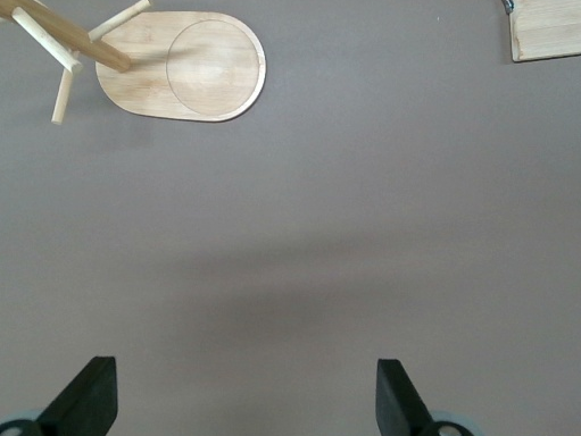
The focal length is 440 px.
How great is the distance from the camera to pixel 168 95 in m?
0.563

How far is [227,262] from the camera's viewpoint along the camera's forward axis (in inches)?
23.89

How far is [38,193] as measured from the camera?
58.8 centimetres

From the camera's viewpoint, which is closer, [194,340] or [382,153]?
[382,153]

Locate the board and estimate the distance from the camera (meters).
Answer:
(580, 3), 0.543 meters

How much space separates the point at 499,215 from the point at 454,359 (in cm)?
21.2

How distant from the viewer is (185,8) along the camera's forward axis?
55.2 cm

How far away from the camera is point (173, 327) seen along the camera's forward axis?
2.036 ft

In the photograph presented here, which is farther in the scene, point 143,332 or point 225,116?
point 143,332

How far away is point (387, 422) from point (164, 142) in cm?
51.0

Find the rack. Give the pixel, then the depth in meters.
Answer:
(182, 65), 0.557 meters

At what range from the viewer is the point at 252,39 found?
0.551 metres

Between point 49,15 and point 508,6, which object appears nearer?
point 49,15

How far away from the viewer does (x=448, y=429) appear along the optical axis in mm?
107

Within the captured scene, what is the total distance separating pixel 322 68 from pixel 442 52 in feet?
0.514

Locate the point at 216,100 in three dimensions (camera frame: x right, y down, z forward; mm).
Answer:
(-96, -153, 565)

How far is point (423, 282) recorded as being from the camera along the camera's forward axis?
615 millimetres

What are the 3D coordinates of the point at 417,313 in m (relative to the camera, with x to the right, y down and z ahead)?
(0.176, 0.133, 0.622)

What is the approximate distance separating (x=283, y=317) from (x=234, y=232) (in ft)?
0.452
